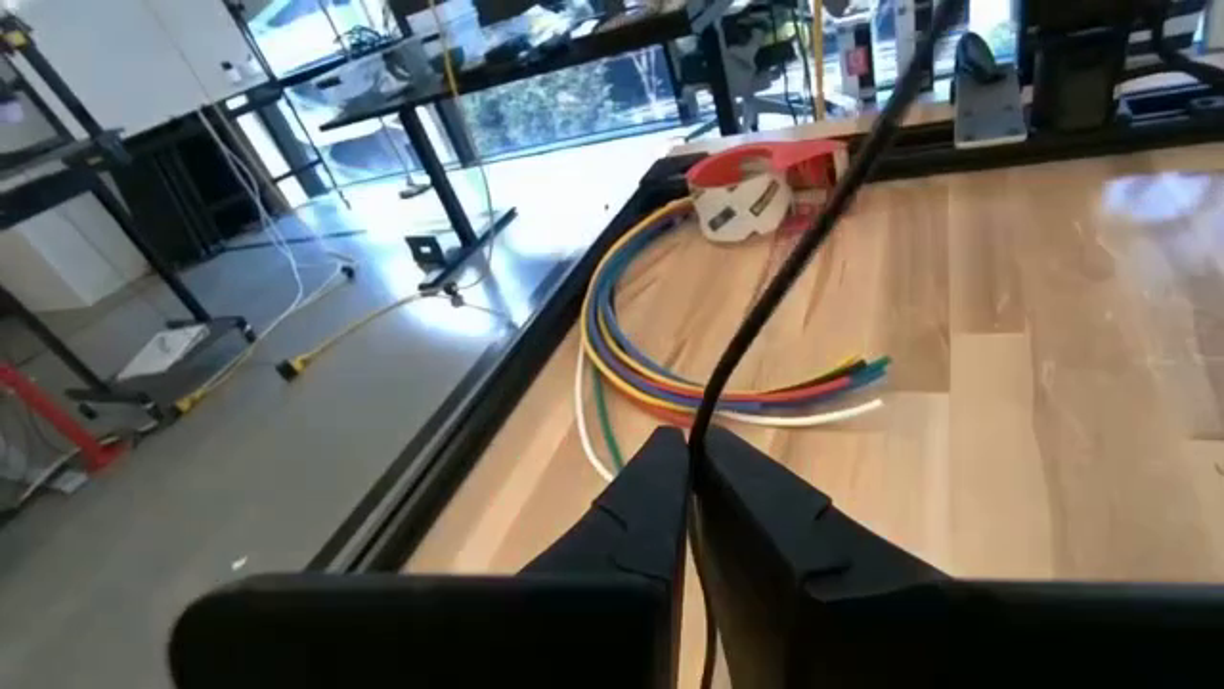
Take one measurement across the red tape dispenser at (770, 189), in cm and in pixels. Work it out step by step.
Real span ~ 7.5 cm
Endpoints: (762, 145), (778, 228)
Span in the image = sqrt((778 - 762)**2 + (228 - 145)**2) = 85 px
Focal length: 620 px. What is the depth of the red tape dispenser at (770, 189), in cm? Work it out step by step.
Depth = focal length * real span / span in the image = 620 * 7.5 / 85 = 54.7 cm
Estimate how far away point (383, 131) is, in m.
3.851
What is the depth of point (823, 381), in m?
0.346
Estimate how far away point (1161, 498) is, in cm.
25.0
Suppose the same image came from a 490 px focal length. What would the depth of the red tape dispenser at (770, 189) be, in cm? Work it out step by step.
Depth = focal length * real span / span in the image = 490 * 7.5 / 85 = 43.2 cm
